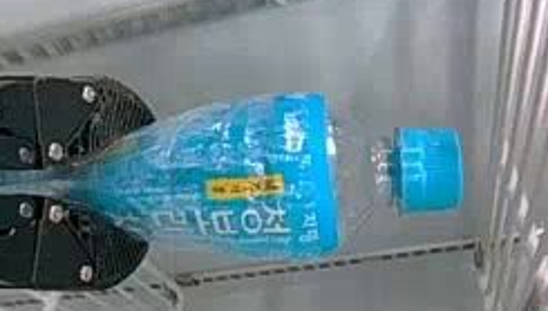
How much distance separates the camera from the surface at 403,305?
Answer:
~41.4 centimetres.
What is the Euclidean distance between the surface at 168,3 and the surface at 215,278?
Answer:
~29.9 centimetres.
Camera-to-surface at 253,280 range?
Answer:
~45.3 centimetres.
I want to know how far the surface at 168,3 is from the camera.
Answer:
~22.6 centimetres.
